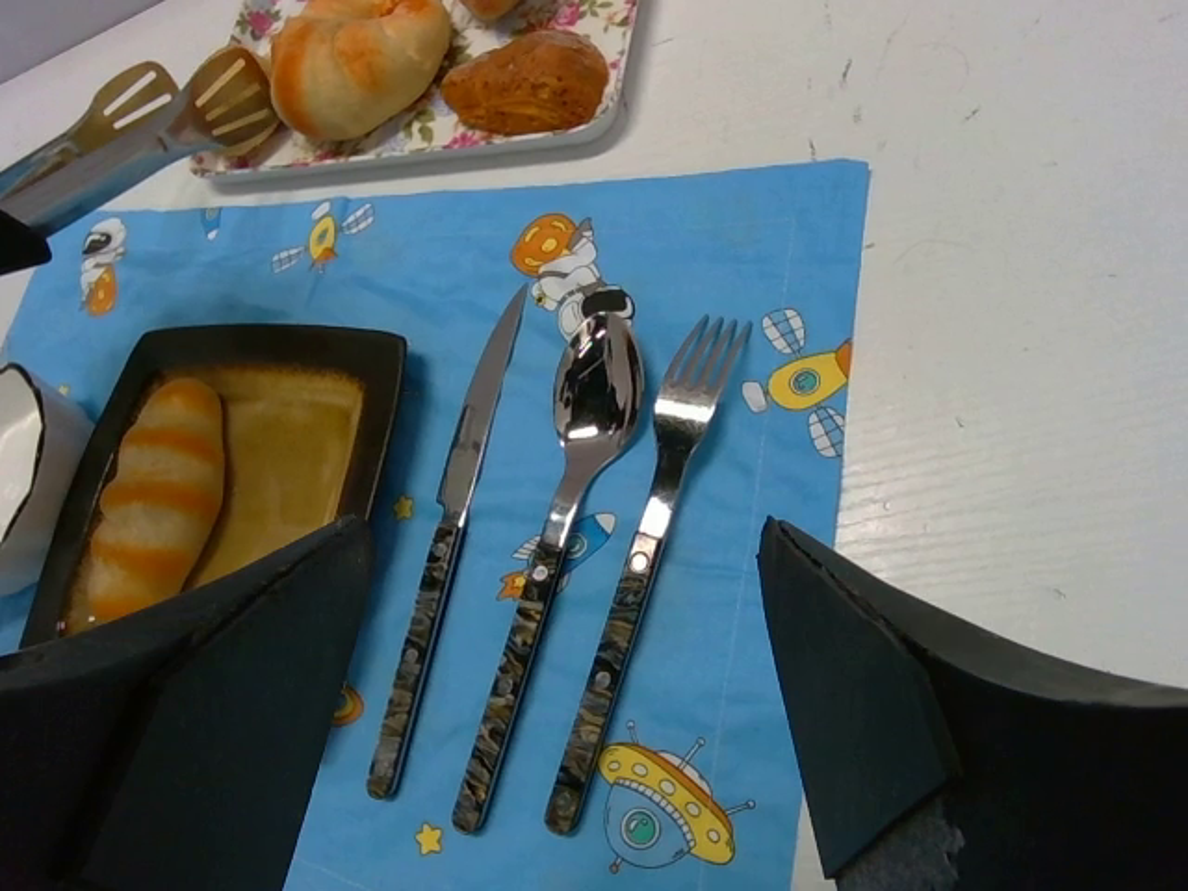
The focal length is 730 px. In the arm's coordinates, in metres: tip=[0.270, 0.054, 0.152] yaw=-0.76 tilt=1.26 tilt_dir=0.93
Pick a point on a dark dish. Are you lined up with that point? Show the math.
Dark dish: at (310, 394)
Going straight down, the gripper lands at: (714, 622)
Error right in the image ≈ -0.196 m
Error up in the image ≈ 0.120 m
Image right, in the arm's axes = (cos(yaw), sin(yaw)) = (cos(-0.76), sin(-0.76)) = (0.725, -0.689)
Image up, in the arm's axes = (-sin(yaw), cos(yaw)) = (0.689, 0.725)
Move = error right × image right + error up × image up = -0.196 × (0.725, -0.689) + 0.120 × (0.689, 0.725) = (-0.059, 0.222) m
New position = tip + move = (0.270, 0.054) + (-0.059, 0.222) = (0.211, 0.276) m
Distance to move = √((-0.059)² + 0.222²) = 0.230 m
Lined up (within 0.02 m)? 0.230 ≥ 0.02, so no
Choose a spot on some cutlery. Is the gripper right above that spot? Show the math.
Cutlery: at (698, 372)
Going straight down, the gripper lands at: (714, 622)
Error right in the image ≈ 0.002 m
Error up in the image ≈ 0.098 m
Image right, in the arm's axes = (cos(yaw), sin(yaw)) = (cos(-0.76), sin(-0.76)) = (0.725, -0.689)
Image up, in the arm's axes = (-sin(yaw), cos(yaw)) = (0.689, 0.725)
Move = error right × image right + error up × image up = 0.002 × (0.725, -0.689) + 0.098 × (0.689, 0.725) = (0.069, 0.070) m
New position = tip + move = (0.270, 0.054) + (0.069, 0.070) = (0.339, 0.124) m
Distance to move = √(0.069² + 0.070²) = 0.098 m
Lined up (within 0.02 m)? 0.098 ≥ 0.02, so no
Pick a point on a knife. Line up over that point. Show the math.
Knife: at (468, 446)
Going straight down, the gripper lands at: (714, 622)
Error right in the image ≈ -0.108 m
Error up in the image ≈ 0.083 m
Image right, in the arm's axes = (cos(yaw), sin(yaw)) = (cos(-0.76), sin(-0.76)) = (0.725, -0.689)
Image up, in the arm's axes = (-sin(yaw), cos(yaw)) = (0.689, 0.725)
Move = error right × image right + error up × image up = -0.108 × (0.725, -0.689) + 0.083 × (0.689, 0.725) = (-0.021, 0.135) m
New position = tip + move = (0.270, 0.054) + (-0.021, 0.135) = (0.249, 0.189) m
Distance to move = √((-0.021)² + 0.135²) = 0.137 m
Already lined up (within 0.02 m)? 0.137 ≥ 0.02, so no
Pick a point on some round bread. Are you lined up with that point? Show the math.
Round bread: at (353, 60)
Going straight down, the gripper lands at: (714, 622)
Error right in the image ≈ -0.167 m
Error up in the image ≈ 0.295 m
Image right, in the arm's axes = (cos(yaw), sin(yaw)) = (cos(-0.76), sin(-0.76)) = (0.725, -0.689)
Image up, in the arm's axes = (-sin(yaw), cos(yaw)) = (0.689, 0.725)
Move = error right × image right + error up × image up = -0.167 × (0.725, -0.689) + 0.295 × (0.689, 0.725) = (0.082, 0.329) m
New position = tip + move = (0.270, 0.054) + (0.082, 0.329) = (0.352, 0.383) m
Distance to move = √(0.082² + 0.329²) = 0.339 m
Lined up (within 0.02 m)? 0.339 ≥ 0.02, so no
